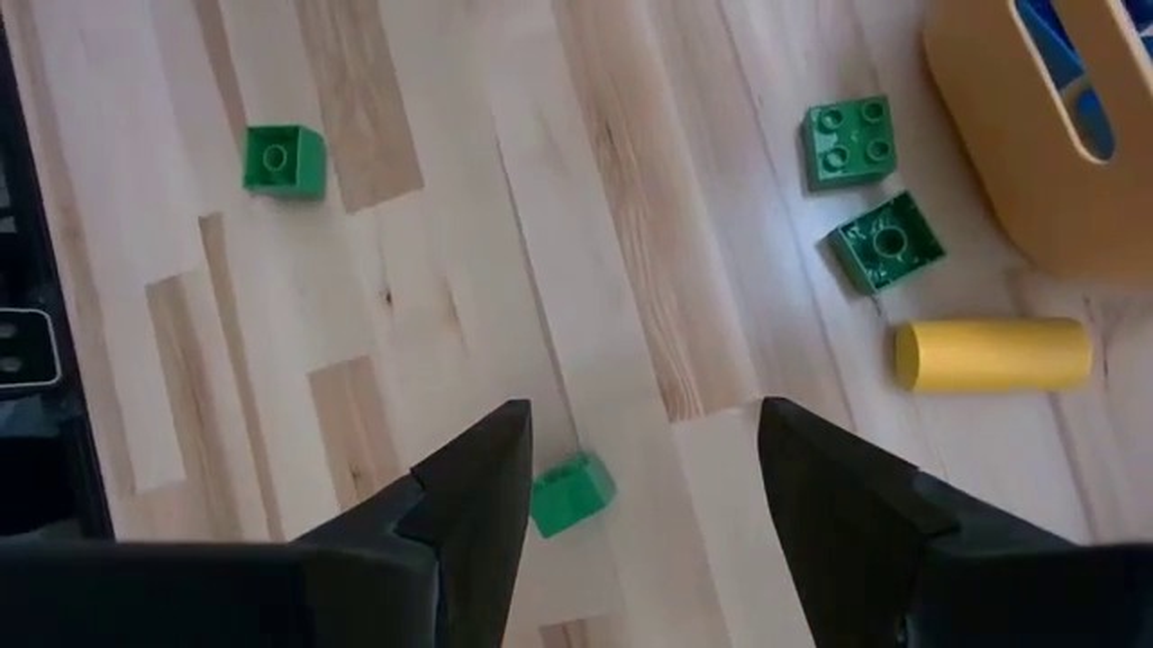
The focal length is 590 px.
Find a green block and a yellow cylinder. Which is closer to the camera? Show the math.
Green block: pixel (571, 495), depth ~ 24.9 cm
Yellow cylinder: pixel (991, 355), depth ~ 22.5 cm
Compare the depths: 22.5 < 24.9
Answer: yellow cylinder
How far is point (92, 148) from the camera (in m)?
0.336
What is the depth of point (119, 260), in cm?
33.0
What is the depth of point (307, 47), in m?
0.312
